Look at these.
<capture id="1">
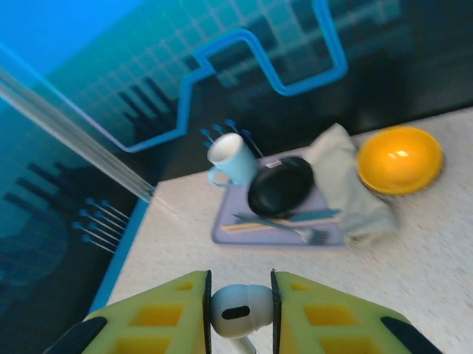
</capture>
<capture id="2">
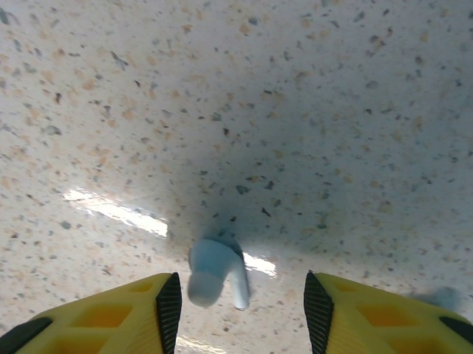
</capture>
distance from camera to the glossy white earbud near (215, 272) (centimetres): 9.7
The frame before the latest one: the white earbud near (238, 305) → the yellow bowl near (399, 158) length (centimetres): 45.5
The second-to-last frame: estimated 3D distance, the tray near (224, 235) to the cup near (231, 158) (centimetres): 16.5
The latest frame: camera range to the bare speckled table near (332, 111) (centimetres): 9.4
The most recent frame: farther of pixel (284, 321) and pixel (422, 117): pixel (284, 321)
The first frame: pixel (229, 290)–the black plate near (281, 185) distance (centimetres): 52.8
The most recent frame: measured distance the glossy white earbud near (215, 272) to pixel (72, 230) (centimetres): 6.1
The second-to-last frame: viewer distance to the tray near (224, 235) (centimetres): 61.9
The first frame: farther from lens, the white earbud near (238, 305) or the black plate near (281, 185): black plate
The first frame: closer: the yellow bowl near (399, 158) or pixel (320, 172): yellow bowl near (399, 158)
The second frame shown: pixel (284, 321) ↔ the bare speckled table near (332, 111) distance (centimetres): 8.3
